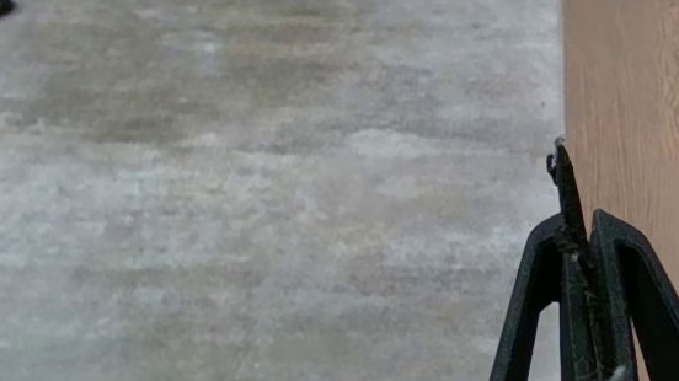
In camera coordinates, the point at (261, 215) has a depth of 4 feet.
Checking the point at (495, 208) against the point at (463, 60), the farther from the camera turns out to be the point at (463, 60).
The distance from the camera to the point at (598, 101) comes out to 5 feet.
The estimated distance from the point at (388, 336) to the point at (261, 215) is 1 foot.
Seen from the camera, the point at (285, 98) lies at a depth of 5 feet.
